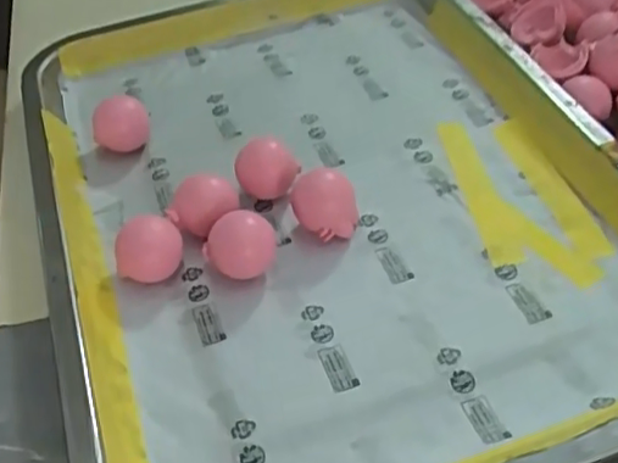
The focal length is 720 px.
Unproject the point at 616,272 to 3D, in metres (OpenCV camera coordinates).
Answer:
(0.133, 0.018, 0.307)

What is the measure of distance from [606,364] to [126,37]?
1.118ft

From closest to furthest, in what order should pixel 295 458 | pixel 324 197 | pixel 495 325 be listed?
pixel 295 458, pixel 495 325, pixel 324 197

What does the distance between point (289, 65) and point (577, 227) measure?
7.59 inches

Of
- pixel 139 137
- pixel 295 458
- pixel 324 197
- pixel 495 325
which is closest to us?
pixel 295 458

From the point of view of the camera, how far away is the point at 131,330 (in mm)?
308

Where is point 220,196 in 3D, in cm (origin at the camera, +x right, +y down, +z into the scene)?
(-4.0, -1.5, 32.2)

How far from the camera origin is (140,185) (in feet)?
1.211

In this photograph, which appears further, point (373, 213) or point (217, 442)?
point (373, 213)

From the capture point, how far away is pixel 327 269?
32.0cm

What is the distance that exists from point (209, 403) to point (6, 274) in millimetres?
136

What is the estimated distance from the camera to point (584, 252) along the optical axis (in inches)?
12.46

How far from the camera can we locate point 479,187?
1.140ft

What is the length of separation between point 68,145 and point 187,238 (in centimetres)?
10.6

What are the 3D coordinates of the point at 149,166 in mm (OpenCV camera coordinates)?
(-83, -33, 376)

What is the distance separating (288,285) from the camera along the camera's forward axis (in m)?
0.315

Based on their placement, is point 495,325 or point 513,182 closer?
point 495,325

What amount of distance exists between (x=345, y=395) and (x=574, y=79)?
226mm

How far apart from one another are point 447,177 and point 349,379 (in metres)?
0.125

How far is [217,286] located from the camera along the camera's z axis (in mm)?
315

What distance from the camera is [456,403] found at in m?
0.268

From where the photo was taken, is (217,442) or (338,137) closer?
(217,442)

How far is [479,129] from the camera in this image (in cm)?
38.6
